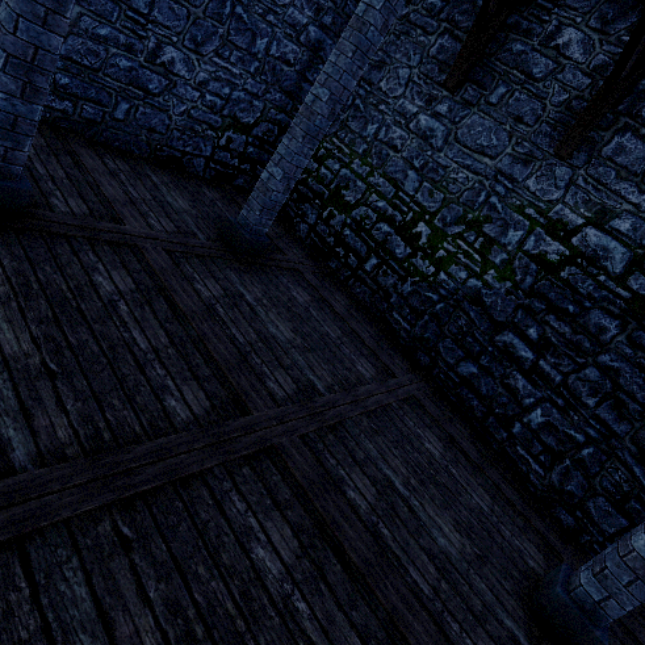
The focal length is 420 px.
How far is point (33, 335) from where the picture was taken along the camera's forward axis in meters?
3.32

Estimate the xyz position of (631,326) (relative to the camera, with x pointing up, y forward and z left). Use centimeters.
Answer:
(-5, 563, -424)

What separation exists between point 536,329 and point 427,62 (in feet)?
16.7

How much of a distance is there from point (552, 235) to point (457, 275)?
154 centimetres

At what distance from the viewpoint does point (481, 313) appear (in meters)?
6.87

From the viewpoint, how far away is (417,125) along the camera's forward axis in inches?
296

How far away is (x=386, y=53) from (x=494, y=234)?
4177 millimetres

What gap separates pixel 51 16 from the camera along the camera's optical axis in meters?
3.37

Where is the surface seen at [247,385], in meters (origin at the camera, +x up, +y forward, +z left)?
(-0.62, 4.23, 0.74)

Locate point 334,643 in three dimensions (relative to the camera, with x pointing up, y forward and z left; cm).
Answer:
(-208, 278, -8)

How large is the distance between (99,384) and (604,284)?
6.36m

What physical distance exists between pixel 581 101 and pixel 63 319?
7189 millimetres

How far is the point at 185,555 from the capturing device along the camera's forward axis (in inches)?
106

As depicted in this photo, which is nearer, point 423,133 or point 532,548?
point 532,548

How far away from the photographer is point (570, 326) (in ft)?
19.9

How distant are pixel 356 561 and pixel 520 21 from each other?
7.88 meters

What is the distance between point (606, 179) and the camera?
5811mm

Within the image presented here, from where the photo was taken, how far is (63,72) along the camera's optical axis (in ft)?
19.7

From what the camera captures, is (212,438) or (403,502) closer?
(212,438)

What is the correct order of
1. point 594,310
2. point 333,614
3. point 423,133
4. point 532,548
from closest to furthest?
point 333,614 < point 532,548 < point 594,310 < point 423,133

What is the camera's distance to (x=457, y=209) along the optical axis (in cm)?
708

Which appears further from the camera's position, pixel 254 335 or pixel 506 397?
pixel 506 397

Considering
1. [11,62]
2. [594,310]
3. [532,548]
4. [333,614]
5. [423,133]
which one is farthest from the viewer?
[423,133]
